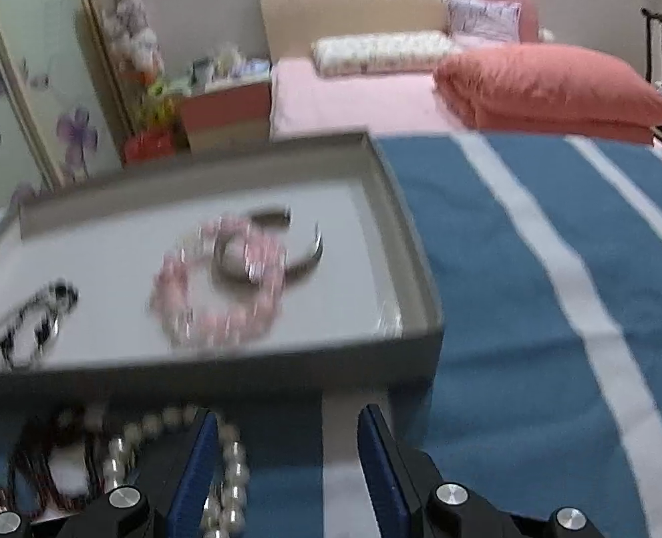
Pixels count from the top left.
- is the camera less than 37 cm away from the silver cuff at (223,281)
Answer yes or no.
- Yes.
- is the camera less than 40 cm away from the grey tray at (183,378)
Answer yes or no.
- Yes.
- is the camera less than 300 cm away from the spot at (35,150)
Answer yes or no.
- Yes.
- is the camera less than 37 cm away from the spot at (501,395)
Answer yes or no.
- Yes.
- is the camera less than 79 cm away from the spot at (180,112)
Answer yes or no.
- No.
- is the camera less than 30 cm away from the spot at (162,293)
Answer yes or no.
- Yes.
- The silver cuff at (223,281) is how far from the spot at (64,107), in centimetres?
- 179.8 cm.
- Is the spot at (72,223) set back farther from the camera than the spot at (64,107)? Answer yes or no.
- No.
